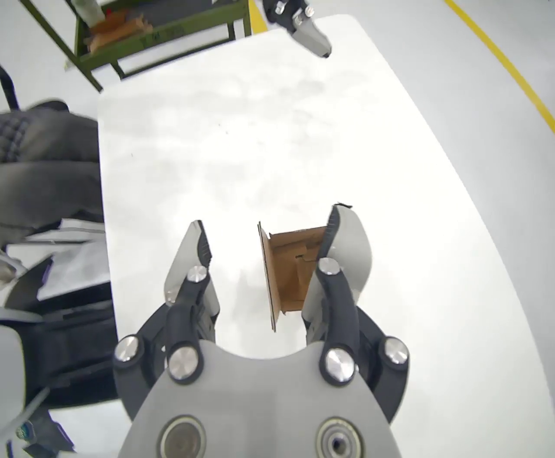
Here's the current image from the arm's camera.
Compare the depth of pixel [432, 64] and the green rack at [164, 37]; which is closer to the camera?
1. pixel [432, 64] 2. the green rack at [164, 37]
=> 2
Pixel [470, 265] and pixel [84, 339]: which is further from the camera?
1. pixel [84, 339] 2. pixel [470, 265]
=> 1
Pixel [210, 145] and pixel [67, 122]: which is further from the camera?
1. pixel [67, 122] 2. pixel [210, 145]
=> 1
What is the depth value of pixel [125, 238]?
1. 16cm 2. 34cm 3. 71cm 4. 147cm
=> 2
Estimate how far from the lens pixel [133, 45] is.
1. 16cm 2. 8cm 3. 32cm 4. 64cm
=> 4
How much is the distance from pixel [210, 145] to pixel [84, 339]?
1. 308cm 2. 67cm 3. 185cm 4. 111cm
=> 2
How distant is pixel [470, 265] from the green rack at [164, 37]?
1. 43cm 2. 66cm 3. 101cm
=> 3
